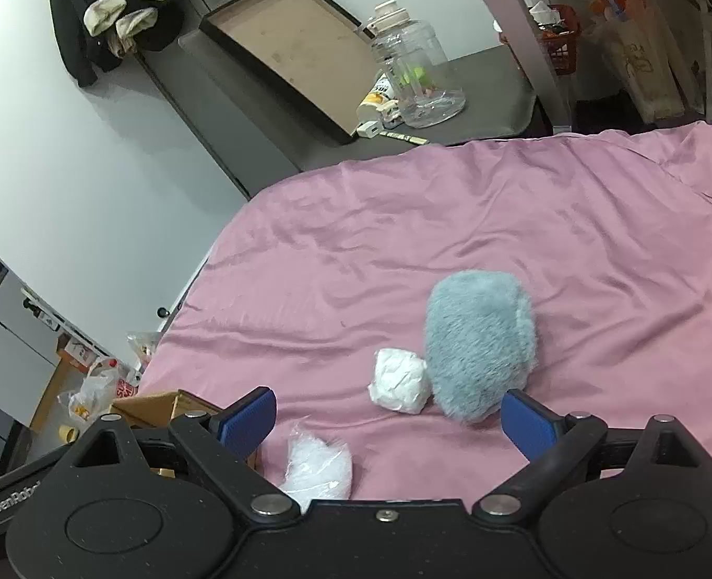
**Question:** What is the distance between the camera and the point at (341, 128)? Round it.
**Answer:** approximately 70 cm

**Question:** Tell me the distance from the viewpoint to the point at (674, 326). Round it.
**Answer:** approximately 20 cm

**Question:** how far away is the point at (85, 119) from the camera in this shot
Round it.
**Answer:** approximately 108 cm

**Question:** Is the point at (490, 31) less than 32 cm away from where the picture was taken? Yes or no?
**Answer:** no

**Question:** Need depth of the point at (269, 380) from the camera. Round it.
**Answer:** approximately 37 cm

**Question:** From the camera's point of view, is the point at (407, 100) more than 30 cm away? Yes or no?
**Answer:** yes

